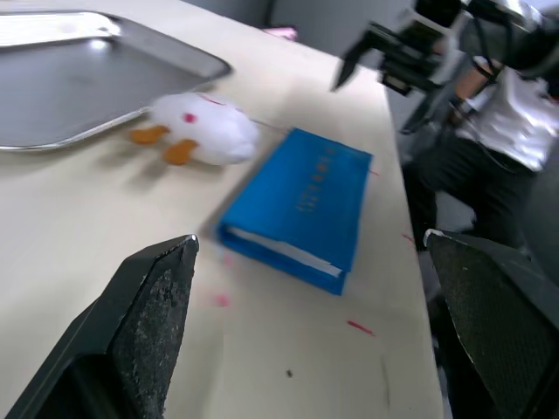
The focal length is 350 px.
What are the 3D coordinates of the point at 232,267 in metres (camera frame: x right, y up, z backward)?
(-0.029, -0.035, -0.205)

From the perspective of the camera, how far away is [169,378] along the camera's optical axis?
7.9 centimetres

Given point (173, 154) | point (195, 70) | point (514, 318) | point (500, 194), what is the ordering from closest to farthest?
point (514, 318) < point (173, 154) < point (195, 70) < point (500, 194)

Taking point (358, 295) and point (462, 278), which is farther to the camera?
point (358, 295)

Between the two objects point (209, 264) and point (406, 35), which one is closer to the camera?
point (209, 264)

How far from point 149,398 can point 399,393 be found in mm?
145

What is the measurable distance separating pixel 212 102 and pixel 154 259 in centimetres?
21.3

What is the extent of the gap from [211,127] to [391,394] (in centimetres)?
20.4

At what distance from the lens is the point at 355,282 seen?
0.726 ft

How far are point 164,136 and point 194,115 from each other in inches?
1.22

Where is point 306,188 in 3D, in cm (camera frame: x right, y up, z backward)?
(1.9, 1.5, -25.9)

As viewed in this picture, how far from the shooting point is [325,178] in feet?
0.914

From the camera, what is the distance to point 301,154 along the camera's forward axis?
30.1 centimetres

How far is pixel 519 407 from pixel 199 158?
0.237 metres

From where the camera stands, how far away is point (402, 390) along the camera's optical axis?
171 millimetres

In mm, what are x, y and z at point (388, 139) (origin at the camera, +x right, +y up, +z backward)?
(135, 88, -430)

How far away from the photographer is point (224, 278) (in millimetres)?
197

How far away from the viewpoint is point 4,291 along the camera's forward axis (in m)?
0.158

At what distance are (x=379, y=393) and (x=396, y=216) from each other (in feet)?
0.538

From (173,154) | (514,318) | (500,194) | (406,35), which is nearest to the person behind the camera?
(514,318)

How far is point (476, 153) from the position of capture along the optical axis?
1117 millimetres

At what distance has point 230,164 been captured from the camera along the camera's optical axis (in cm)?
26.8

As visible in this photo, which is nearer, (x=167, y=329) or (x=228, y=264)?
(x=167, y=329)
